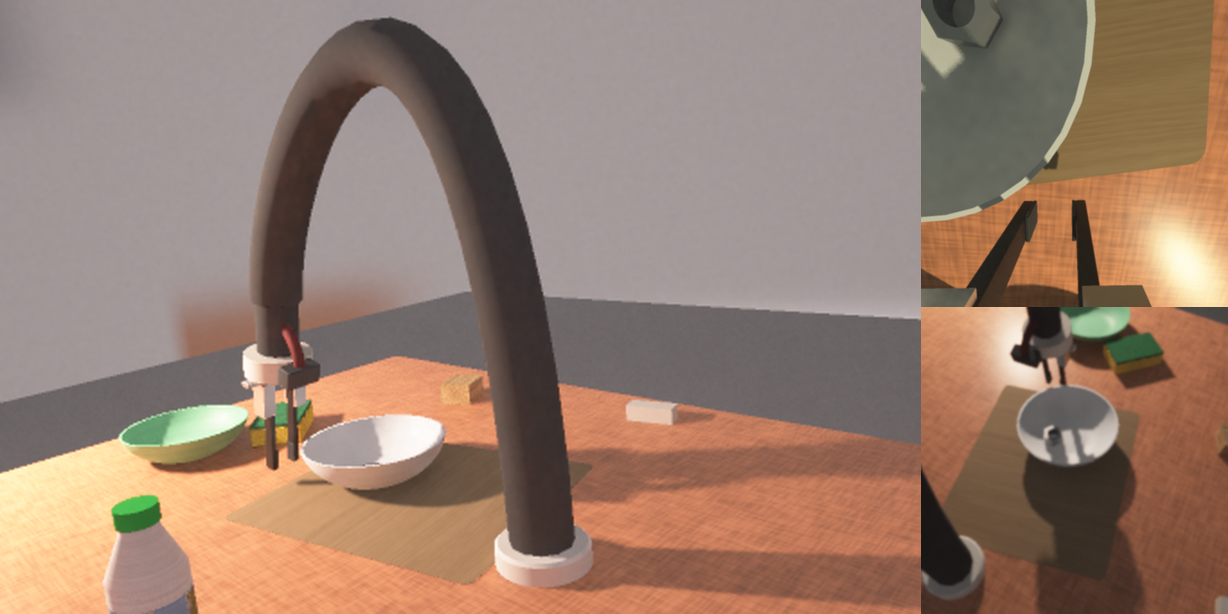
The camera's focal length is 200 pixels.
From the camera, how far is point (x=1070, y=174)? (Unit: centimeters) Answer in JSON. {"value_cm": 14.9}
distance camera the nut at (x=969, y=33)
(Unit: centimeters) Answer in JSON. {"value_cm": 10.3}
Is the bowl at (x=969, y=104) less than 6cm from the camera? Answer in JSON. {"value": false}
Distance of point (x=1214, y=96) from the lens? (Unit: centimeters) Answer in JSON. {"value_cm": 13.3}
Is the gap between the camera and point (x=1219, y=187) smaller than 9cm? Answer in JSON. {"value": false}
